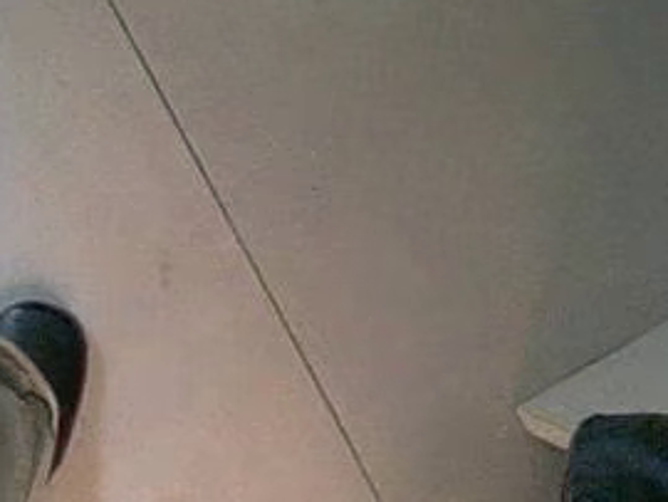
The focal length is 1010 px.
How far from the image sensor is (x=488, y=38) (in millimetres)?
637

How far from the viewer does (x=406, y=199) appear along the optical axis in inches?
25.24

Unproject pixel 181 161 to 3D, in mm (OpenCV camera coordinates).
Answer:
(-93, -54, 612)

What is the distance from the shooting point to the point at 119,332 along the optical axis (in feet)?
2.010

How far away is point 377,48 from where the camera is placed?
0.627 metres

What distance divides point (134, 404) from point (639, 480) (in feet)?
1.820

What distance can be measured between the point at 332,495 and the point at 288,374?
86 millimetres

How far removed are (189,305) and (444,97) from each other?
199 millimetres

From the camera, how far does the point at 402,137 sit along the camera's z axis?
2.089 feet

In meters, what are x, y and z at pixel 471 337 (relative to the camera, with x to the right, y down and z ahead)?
(0.085, 0.056, 0.657)

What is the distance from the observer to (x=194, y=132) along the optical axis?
0.611m

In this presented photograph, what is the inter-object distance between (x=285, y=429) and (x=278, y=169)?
164 mm

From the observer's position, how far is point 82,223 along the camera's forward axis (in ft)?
1.979

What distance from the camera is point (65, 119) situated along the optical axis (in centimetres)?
59.6

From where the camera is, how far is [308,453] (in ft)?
2.104

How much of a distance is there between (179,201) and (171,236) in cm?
2.2

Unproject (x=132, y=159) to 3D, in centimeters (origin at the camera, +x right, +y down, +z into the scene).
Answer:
(-12.2, -5.5, 60.5)

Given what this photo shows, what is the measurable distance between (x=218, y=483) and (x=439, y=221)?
216 mm
